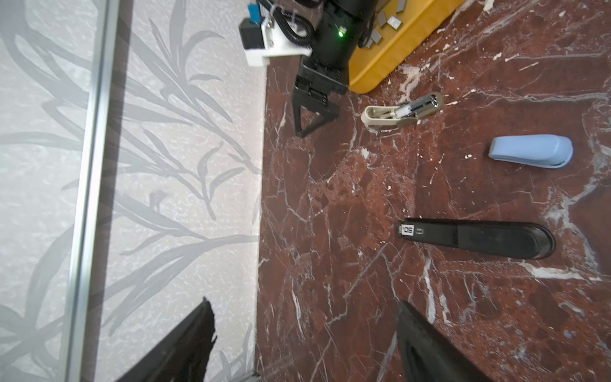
> If you pull the black stapler located at x=479, y=238 toward the centre of the photo, on which side of it are you, right or left?
left
> A gripper starting at the camera moves straight at a fixed speed. Which of the staples or the black stapler located at x=479, y=238 takes more time to reach?
the staples
> Cutting a taut straight cable from the camera to each object, which object, the beige stapler located at x=402, y=112 or the black stapler located at x=479, y=238, gets the longer cable?
the beige stapler
